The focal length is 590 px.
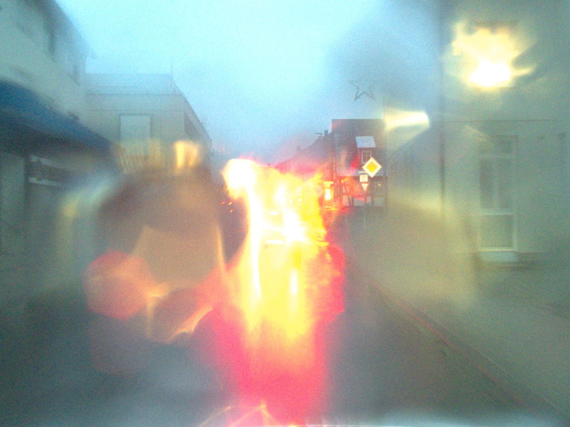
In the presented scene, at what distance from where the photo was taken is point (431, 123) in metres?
13.9

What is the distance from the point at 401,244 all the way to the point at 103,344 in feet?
45.3

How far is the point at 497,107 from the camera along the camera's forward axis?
45.0ft

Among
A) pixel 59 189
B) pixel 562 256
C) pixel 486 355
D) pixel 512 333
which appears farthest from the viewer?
pixel 59 189

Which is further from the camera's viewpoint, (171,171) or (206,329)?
(171,171)

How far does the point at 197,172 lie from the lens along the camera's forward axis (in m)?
69.8

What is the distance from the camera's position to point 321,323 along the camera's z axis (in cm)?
774

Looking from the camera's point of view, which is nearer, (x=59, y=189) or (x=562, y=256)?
(x=562, y=256)

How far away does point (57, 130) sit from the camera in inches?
861

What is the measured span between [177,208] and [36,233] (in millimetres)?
28804

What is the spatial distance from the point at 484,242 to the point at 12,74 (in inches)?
700

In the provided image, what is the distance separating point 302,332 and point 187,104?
161 feet

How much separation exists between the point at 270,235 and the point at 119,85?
43.6m

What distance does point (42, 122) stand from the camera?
67.0 feet

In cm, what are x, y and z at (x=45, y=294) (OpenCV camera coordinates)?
(-463, 149, 1152)

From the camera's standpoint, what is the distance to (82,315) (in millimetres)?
18355

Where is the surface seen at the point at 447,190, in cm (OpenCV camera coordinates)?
(387, -52, 1381)

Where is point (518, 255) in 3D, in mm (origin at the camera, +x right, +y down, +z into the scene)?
(5571, 948, 13795)

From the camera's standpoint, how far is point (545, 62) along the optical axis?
44.6ft

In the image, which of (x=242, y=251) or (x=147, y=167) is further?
(x=147, y=167)

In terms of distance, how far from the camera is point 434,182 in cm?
1385

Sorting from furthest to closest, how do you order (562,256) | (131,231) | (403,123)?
(131,231) > (403,123) > (562,256)

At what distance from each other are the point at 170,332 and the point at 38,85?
2108cm
